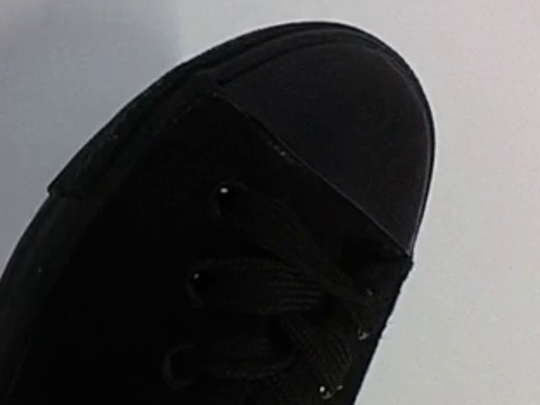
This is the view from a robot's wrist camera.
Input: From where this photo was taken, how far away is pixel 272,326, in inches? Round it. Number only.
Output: 5
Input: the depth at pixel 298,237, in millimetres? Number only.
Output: 120
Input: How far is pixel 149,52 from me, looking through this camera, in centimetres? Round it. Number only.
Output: 27
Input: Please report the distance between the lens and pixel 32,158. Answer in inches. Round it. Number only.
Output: 9
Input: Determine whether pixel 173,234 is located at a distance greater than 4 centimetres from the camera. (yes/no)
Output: Yes
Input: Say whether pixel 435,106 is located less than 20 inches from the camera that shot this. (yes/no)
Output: Yes
